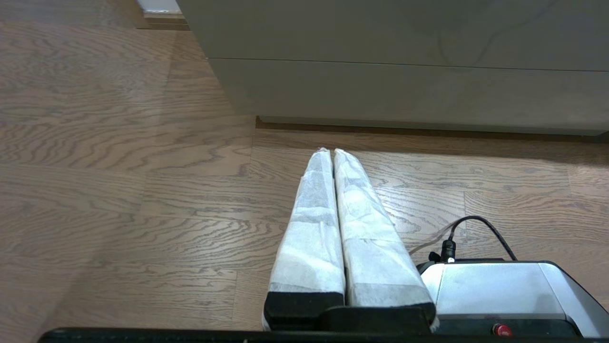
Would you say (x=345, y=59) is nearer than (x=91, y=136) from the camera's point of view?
Yes

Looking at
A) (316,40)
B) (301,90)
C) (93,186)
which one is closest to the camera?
(316,40)

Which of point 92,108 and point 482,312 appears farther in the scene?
point 92,108

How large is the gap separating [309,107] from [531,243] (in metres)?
0.695

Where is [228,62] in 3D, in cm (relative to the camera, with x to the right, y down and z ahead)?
(-15.1, -22.5, 61.7)

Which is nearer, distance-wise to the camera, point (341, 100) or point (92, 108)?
point (341, 100)

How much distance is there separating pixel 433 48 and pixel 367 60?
4.59 inches

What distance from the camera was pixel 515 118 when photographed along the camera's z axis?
775mm

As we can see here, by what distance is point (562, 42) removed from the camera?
50.5 cm

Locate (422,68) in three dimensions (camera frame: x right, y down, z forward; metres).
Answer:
(0.230, -0.207, 0.600)

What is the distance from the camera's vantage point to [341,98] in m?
0.736

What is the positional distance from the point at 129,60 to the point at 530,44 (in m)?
1.098

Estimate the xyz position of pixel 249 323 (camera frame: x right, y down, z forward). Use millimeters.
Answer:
(-139, 376, 788)

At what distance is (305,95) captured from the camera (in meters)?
0.736

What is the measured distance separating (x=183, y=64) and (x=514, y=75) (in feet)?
3.013

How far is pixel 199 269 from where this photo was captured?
832 mm

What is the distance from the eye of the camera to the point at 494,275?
22.63 inches

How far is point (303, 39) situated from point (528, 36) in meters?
0.366

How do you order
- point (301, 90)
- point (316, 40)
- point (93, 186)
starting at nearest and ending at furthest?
point (316, 40) → point (301, 90) → point (93, 186)

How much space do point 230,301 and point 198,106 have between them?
0.583m

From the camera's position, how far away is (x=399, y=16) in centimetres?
47.2

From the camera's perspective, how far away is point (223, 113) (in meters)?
0.958

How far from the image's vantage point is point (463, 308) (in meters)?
0.562
